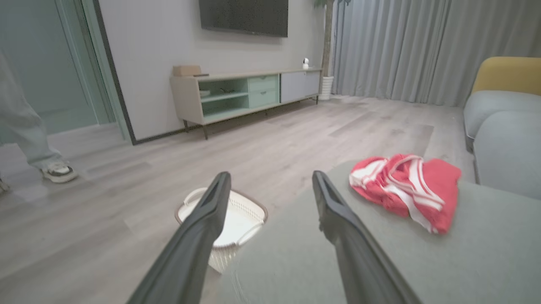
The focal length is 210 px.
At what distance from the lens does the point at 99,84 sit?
7.162 feet

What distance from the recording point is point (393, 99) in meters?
3.360

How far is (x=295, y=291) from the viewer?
10.10 inches

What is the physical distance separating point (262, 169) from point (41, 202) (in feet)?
4.020

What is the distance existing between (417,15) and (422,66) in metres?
0.701

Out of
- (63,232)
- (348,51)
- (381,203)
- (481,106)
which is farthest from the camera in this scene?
(348,51)

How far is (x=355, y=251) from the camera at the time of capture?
0.066 meters

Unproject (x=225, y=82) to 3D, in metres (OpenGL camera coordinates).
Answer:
(-0.446, 0.766, -2.022)

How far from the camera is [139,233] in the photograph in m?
0.842

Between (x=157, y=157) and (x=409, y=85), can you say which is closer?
(x=157, y=157)

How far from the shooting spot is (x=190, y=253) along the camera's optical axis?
65 millimetres

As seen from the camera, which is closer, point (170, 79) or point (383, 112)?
point (170, 79)

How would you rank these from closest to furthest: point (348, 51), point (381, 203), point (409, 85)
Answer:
point (381, 203)
point (409, 85)
point (348, 51)

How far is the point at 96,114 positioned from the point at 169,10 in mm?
1477

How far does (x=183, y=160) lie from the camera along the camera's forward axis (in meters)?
1.460

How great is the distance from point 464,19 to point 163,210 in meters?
3.969

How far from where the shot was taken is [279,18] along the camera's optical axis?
2.349 metres

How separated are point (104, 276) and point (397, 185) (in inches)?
35.84

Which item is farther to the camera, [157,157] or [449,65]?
[449,65]

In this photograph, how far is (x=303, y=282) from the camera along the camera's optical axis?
0.264 meters

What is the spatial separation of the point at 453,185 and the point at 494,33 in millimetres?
3582

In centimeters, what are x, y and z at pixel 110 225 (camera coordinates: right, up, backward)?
(-70.5, -28.7, -88.8)

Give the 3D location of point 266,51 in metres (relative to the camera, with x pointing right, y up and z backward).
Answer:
(-0.048, 1.315, -2.460)
